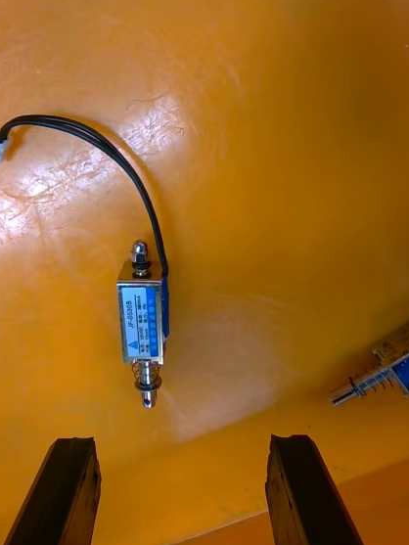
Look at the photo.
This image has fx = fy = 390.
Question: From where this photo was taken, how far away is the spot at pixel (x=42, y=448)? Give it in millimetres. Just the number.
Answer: 158

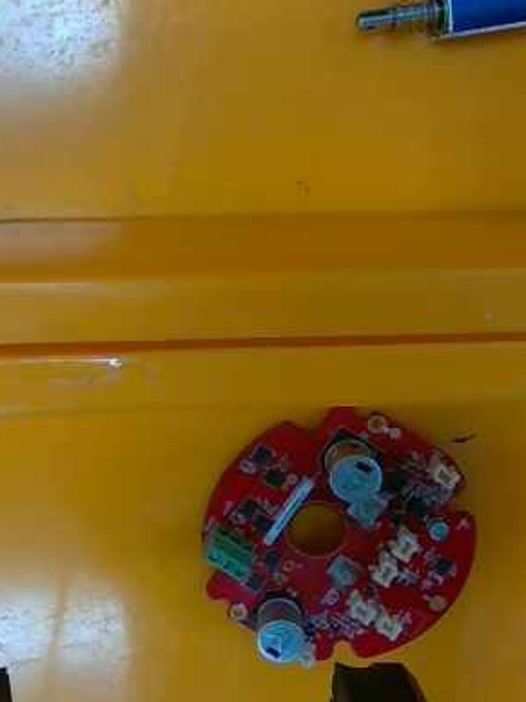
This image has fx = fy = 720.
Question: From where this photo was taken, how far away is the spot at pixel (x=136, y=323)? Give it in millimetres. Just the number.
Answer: 160

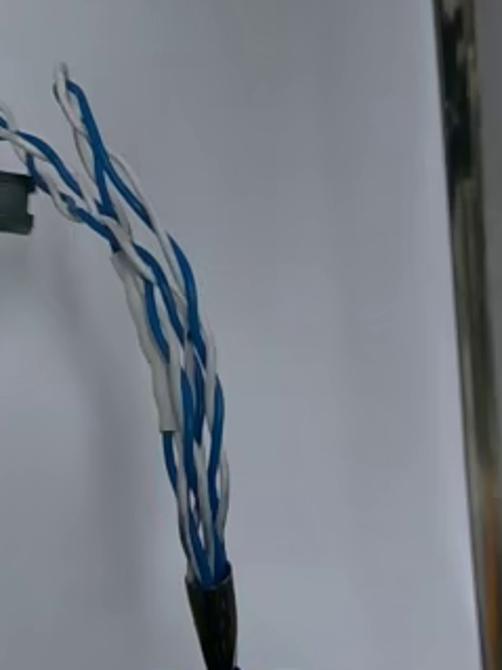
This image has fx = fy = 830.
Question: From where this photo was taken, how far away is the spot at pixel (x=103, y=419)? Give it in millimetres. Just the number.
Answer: 160

